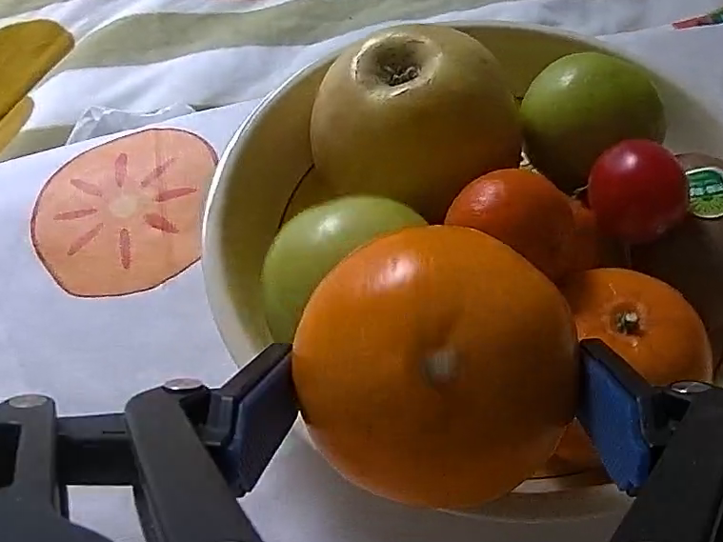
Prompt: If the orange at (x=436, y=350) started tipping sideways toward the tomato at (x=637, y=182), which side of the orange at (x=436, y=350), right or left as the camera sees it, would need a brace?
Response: Right

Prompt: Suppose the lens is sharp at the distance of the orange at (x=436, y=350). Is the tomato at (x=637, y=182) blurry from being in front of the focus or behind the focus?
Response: Behind the focus

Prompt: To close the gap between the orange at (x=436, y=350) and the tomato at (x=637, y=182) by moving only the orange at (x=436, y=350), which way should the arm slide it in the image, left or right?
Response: Right

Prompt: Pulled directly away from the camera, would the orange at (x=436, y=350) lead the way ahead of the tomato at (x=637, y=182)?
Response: No

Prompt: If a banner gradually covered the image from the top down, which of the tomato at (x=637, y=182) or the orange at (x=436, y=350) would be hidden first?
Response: The tomato

